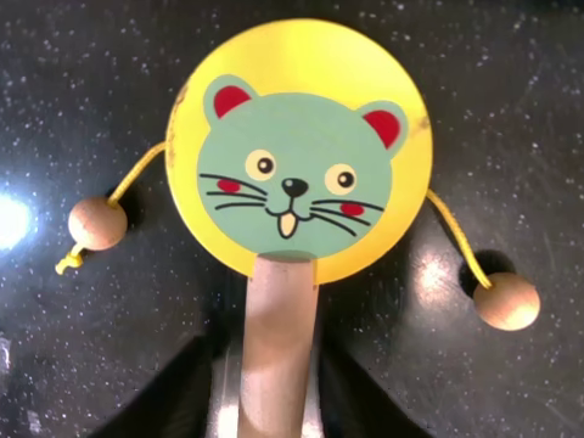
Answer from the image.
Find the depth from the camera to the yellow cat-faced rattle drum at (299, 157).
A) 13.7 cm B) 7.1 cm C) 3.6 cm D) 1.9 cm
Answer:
B
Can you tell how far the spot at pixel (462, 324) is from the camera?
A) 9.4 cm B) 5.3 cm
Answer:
A
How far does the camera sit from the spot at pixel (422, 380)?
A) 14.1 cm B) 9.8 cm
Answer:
B
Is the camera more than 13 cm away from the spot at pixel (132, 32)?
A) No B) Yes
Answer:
A
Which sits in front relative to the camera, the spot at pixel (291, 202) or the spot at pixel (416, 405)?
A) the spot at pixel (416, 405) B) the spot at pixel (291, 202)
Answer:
B
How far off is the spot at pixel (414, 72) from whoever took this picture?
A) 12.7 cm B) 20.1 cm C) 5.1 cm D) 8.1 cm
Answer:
D
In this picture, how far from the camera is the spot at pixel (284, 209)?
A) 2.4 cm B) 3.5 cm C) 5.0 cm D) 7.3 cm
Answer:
D
